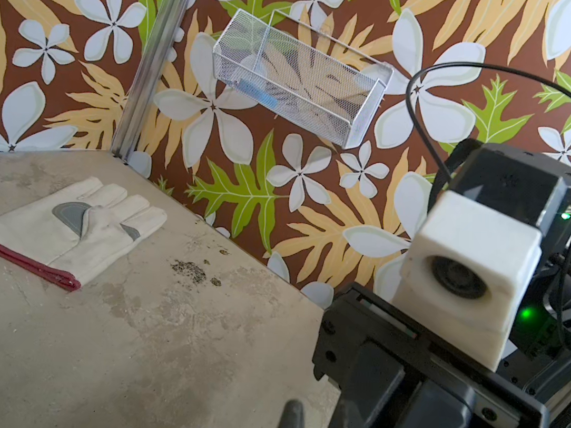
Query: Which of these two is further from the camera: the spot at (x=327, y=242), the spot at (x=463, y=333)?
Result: The spot at (x=327, y=242).
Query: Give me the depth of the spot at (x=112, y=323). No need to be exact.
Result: 42 cm.
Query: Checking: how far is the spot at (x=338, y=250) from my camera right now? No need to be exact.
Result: 73 cm.
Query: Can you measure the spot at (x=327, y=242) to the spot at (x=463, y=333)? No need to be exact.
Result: 59 cm.
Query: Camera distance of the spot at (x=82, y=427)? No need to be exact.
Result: 32 cm.
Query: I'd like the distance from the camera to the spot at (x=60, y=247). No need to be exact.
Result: 47 cm.
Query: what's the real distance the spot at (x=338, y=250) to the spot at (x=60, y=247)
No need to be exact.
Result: 47 cm.
